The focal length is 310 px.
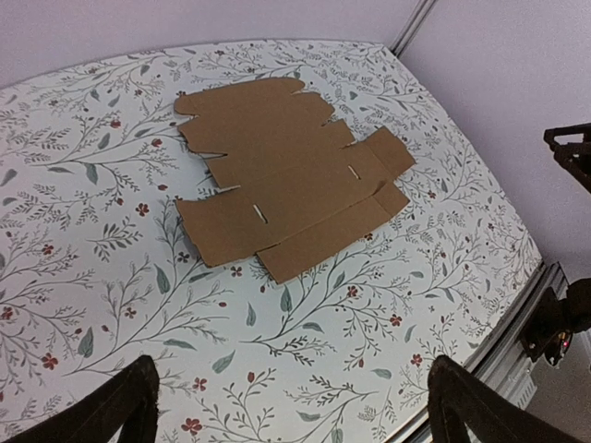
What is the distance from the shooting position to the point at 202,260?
1.135 feet

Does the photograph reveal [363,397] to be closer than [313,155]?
Yes

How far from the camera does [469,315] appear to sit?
428 millimetres

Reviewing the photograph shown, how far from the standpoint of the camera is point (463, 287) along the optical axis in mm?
449

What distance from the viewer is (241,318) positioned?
1.078 feet

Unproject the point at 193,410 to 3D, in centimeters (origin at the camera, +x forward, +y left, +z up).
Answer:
(26.5, 10.0, -19.5)

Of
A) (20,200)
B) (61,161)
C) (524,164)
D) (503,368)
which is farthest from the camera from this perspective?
(524,164)

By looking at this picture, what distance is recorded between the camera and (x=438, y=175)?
0.558 meters

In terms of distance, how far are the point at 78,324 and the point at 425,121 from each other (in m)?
0.719

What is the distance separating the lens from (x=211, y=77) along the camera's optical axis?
0.493 meters

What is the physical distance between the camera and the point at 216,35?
0.539 m

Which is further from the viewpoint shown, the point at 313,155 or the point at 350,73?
the point at 350,73

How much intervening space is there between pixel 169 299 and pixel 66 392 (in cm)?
15.7

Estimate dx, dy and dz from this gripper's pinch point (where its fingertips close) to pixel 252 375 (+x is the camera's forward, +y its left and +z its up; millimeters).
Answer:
(210, 43, -115)

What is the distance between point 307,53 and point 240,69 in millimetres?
177

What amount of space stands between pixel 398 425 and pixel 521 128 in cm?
68.6

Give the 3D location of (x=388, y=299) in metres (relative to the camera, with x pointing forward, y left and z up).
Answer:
(0.396, -0.127, -0.110)

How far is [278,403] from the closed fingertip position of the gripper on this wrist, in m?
0.250

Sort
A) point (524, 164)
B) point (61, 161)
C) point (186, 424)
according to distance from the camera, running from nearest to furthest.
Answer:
point (186, 424)
point (61, 161)
point (524, 164)

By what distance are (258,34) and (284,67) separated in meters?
0.110

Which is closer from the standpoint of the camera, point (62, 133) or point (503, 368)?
point (62, 133)

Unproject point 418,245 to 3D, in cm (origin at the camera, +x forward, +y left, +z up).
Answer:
(45.8, -19.4, -4.4)

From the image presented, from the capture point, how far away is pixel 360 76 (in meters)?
0.640

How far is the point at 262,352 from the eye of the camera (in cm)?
31.8

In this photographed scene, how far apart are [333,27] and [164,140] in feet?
1.669

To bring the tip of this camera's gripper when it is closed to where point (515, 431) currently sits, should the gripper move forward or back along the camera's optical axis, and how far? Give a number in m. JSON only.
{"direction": "back", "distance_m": 0.045}

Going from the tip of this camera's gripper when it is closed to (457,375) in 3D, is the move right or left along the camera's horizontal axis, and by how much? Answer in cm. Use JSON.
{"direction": "right", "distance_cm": 4.8}
